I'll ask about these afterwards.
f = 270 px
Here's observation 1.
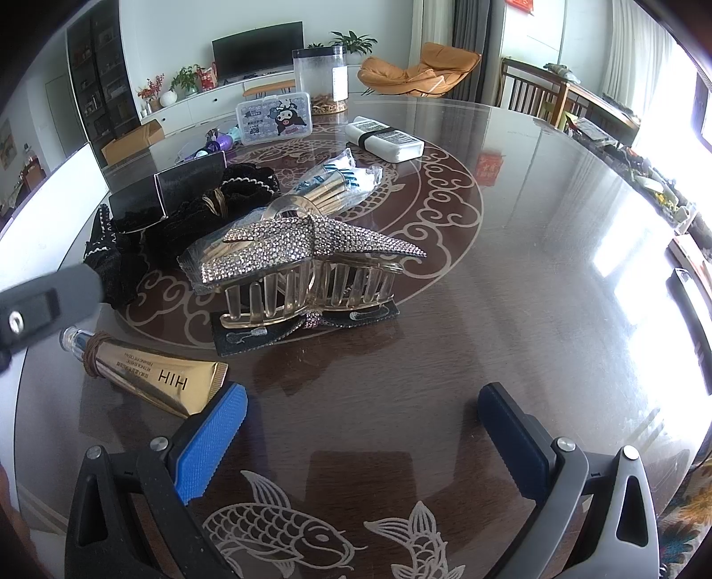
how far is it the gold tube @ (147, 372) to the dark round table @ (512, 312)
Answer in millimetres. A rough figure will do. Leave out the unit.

203

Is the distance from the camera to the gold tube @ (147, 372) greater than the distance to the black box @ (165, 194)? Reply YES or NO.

NO

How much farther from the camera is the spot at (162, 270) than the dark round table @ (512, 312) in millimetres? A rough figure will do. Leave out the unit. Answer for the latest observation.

22

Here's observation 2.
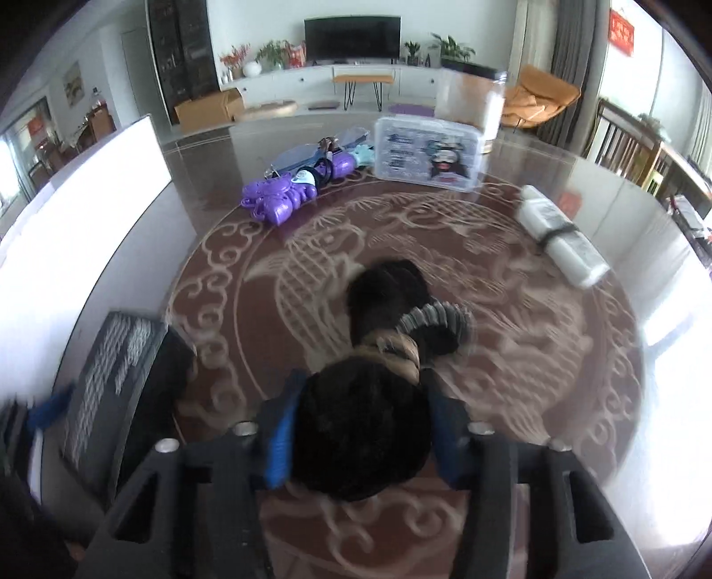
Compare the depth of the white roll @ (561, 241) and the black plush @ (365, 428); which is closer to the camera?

black plush

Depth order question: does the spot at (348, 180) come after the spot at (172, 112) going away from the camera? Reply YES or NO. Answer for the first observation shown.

NO

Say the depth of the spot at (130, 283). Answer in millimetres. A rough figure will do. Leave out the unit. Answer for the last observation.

175

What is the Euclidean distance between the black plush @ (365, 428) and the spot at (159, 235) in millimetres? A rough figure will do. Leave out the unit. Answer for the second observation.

256

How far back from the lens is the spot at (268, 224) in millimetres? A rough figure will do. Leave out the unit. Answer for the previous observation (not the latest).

97

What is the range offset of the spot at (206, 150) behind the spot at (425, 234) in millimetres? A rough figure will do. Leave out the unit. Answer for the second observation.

133

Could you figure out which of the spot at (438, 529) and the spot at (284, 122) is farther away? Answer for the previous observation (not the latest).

spot at (284, 122)

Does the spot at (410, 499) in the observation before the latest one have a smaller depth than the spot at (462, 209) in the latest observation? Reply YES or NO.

YES

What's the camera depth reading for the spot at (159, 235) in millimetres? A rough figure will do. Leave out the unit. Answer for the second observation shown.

208

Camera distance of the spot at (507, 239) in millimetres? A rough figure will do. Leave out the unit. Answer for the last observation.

194

